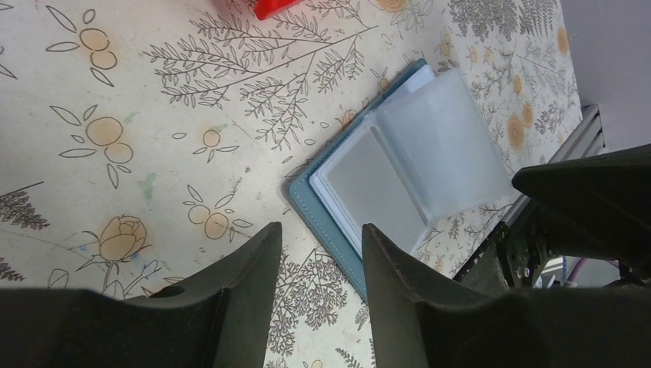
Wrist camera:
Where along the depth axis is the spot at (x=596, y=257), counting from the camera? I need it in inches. 12.8
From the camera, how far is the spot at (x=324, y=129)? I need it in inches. 7.8
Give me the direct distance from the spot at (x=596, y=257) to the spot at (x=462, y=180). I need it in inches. 8.3
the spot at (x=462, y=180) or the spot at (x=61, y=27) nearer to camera spot at (x=61, y=27)
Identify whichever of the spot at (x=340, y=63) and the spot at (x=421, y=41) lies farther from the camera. spot at (x=421, y=41)
